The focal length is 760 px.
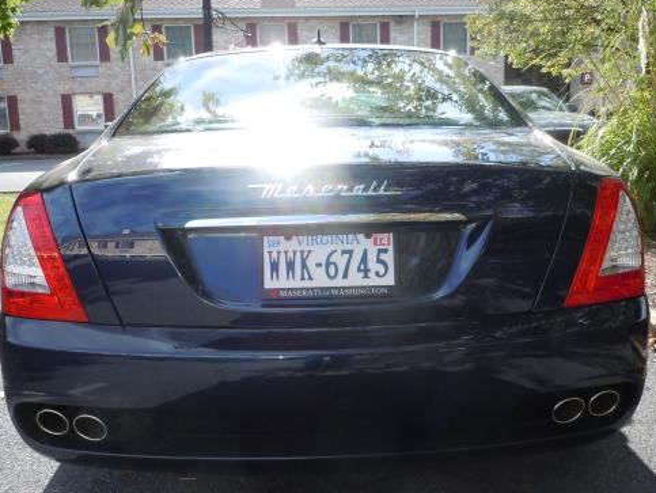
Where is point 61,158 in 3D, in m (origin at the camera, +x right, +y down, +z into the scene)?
(-10.16, -3.37, 29.46)

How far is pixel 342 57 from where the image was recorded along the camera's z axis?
3.32 m

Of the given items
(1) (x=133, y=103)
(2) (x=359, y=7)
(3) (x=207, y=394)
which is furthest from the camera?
(2) (x=359, y=7)

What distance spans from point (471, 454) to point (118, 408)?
93 cm

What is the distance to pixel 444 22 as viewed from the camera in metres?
31.8

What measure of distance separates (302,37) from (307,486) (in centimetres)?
3020

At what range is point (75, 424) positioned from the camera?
2042 mm

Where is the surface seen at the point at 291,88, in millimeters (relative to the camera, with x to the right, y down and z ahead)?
(-143, -616, 2997)

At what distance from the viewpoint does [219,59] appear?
342cm

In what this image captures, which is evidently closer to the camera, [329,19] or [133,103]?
[133,103]

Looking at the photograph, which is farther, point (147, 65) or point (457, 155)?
point (147, 65)

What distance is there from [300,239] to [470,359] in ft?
1.73

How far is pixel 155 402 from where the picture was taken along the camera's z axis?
6.37ft

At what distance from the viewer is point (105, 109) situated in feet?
106

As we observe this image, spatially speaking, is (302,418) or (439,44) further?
(439,44)

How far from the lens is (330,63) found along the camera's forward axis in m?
3.25

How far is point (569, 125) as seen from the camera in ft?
34.1

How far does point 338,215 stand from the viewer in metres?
1.95

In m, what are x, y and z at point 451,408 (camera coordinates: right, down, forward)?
(0.32, 0.41, 1.93)

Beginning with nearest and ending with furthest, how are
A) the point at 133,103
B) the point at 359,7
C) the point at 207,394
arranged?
the point at 207,394
the point at 133,103
the point at 359,7

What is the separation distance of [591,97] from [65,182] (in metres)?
5.89

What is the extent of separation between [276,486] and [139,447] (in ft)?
2.19

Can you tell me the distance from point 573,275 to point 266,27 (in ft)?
102
